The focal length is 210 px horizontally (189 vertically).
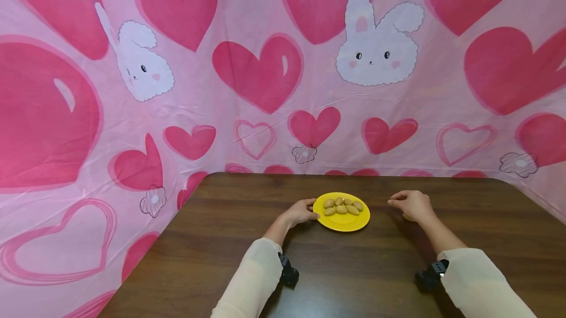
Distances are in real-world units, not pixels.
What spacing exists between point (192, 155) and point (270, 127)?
0.271 m

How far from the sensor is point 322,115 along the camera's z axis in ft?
1.958

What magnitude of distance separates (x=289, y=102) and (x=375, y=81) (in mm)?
228

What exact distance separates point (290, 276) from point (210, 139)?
0.487 m

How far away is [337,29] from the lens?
0.472 metres

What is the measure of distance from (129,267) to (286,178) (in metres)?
0.486

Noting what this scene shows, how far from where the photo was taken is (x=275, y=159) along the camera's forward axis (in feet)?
2.334

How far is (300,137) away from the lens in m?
0.641

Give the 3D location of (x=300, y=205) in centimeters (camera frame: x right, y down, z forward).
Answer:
(4.1, 13.3, 51.9)

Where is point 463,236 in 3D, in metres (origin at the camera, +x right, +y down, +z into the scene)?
(0.422, 0.206, 0.481)

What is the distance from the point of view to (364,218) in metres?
0.532

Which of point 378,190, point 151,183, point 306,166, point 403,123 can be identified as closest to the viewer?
point 151,183

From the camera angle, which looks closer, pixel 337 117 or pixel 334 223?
pixel 334 223

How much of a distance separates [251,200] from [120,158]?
13.86 inches

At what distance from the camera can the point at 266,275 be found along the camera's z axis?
0.350 metres

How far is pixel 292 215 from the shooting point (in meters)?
0.481

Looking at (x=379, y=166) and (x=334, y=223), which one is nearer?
(x=334, y=223)

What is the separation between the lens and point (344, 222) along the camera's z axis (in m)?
0.528

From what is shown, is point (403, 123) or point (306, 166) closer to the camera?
point (403, 123)

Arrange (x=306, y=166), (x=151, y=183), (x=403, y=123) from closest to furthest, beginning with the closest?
(x=151, y=183), (x=403, y=123), (x=306, y=166)

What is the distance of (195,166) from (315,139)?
413 mm

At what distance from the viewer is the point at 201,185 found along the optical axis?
28.20 inches

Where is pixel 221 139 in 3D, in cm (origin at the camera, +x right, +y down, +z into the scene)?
(-21.2, -6.9, 69.5)
